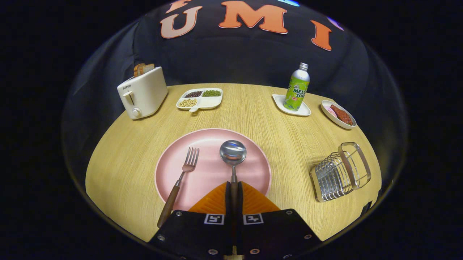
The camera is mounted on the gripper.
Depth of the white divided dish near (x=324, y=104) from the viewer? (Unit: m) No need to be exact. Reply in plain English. The white divided dish near (x=324, y=104) lies at roughly 0.41 m from the camera.
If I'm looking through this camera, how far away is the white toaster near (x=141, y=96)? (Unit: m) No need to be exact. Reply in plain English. The distance between the lens and the white toaster near (x=141, y=96) is 0.26 m.
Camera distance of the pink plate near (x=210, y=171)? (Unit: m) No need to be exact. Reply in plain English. The pink plate near (x=210, y=171) appears at a camera distance of 0.21 m.
